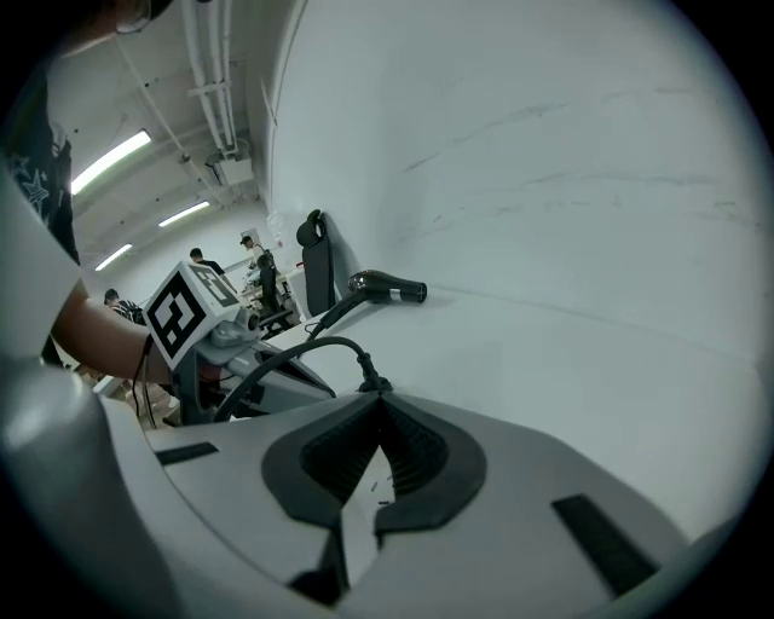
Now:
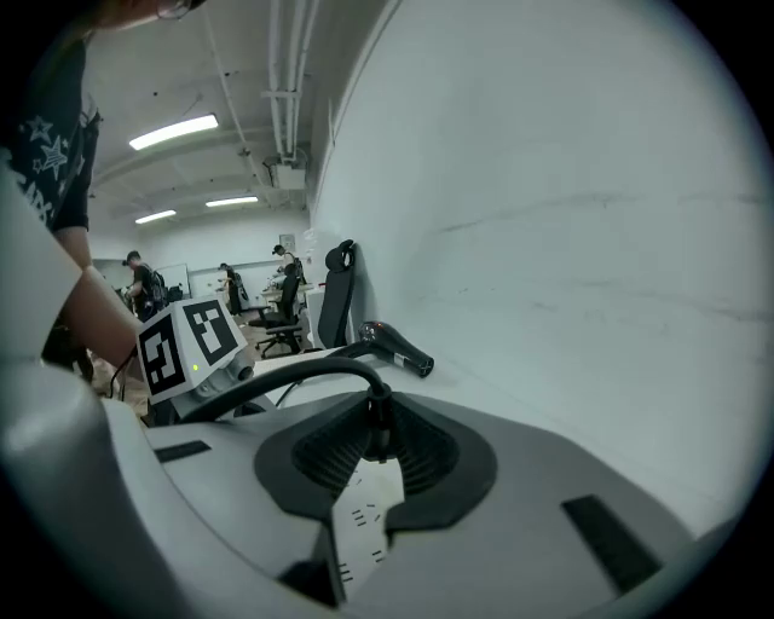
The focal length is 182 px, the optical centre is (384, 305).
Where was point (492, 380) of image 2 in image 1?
[481, 290]
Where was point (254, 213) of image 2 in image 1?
[209, 219]
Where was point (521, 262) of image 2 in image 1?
[481, 178]
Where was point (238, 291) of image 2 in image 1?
hidden
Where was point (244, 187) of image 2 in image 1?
[193, 196]
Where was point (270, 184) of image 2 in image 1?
[217, 183]
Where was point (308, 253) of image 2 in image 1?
[277, 237]
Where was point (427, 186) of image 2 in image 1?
[382, 134]
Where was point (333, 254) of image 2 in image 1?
[303, 229]
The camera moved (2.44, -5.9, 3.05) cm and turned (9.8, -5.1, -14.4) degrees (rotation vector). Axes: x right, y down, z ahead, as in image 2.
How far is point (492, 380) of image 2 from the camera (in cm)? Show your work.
Match in image 1: (481, 290)
Lens distortion: too large to triangulate
Depth by eye ~ 30.9 cm
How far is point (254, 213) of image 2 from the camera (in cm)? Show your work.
Match in image 1: (209, 219)
Lens distortion: too large to triangulate
Depth by eye ~ 420.9 cm
